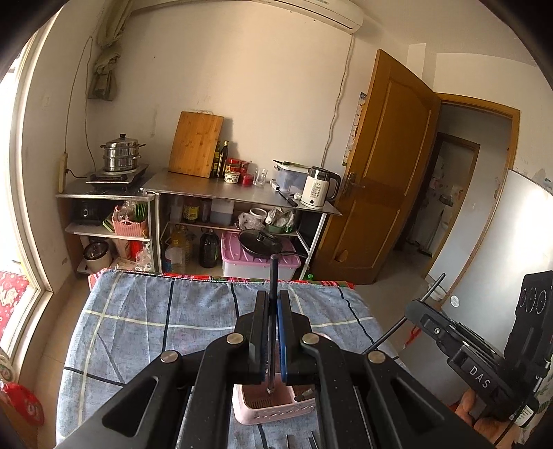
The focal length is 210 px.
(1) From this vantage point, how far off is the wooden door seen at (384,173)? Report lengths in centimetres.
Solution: 135.9
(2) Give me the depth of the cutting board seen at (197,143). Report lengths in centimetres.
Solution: 126.3
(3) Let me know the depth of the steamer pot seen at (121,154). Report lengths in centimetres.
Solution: 92.8
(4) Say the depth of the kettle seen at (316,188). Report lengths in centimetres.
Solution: 121.5
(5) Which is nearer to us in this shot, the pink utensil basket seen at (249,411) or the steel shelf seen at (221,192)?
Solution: pink utensil basket
